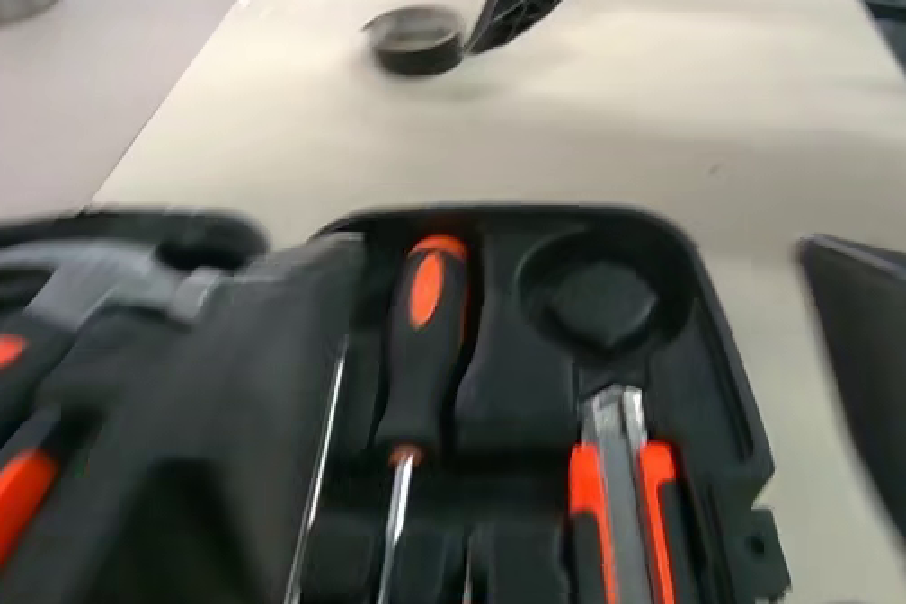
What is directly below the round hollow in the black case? A tool with orange and black grips
Width across the empty round pocket at (x=597, y=295), please. (in inches) 2.2 in
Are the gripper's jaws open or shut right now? The gripper is open, with its two dark fingers spread well apart.
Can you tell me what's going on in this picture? A gripper hovers over an open black tool case holding a screwdriver, a hammer and other orange-and-black tools on a pale tabletop, with a dark roll lying farther back.
